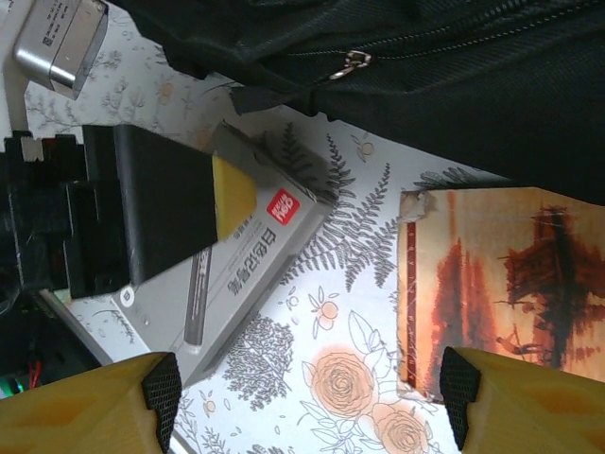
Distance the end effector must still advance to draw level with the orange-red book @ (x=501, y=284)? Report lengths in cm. 7.1 cm
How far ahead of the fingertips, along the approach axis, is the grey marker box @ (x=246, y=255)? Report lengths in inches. 4.5 in
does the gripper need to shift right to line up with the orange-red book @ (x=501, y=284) Yes
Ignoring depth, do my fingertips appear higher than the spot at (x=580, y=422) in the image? Yes
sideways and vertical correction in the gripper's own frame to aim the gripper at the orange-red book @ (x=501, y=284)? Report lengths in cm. Right by 8.9 cm and down by 2.3 cm
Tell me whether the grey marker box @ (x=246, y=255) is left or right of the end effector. Left
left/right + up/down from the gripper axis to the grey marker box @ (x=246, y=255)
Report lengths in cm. Left by 3.4 cm and down by 3.2 cm
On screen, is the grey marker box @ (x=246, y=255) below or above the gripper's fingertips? Above
